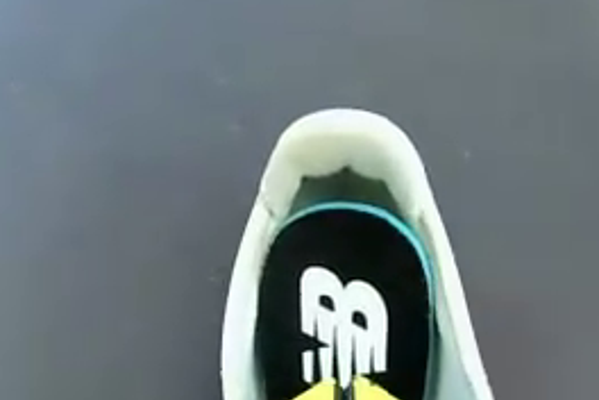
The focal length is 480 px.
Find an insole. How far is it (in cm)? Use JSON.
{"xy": [343, 310], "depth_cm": 15.6}
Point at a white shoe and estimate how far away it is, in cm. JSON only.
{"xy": [339, 157], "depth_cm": 14.2}
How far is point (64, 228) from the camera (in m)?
0.24
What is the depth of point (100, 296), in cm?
22.7
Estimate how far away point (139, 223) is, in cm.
24.7
